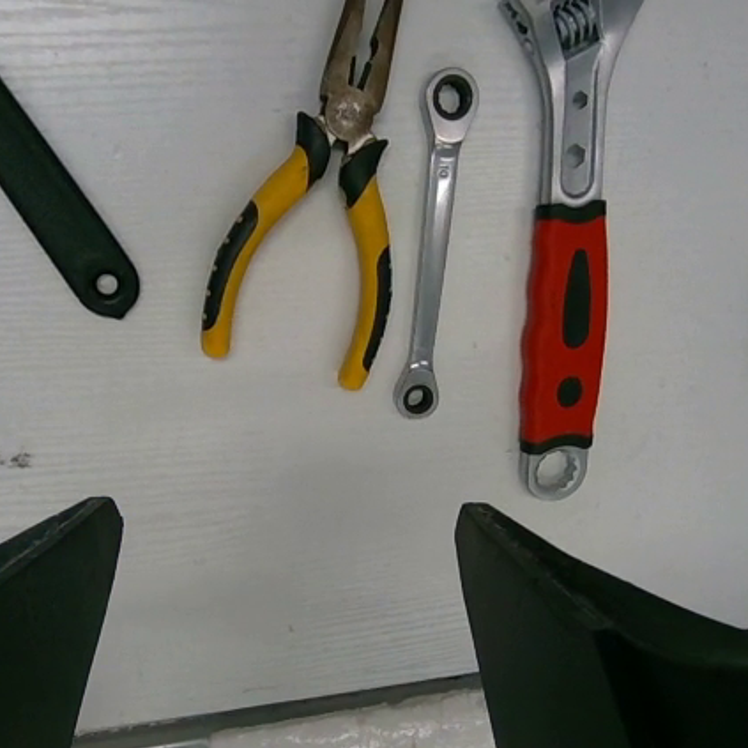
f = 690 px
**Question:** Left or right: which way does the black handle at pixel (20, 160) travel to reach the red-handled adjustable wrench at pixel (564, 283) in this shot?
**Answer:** Right

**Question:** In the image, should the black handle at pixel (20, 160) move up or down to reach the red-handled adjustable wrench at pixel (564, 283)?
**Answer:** Down

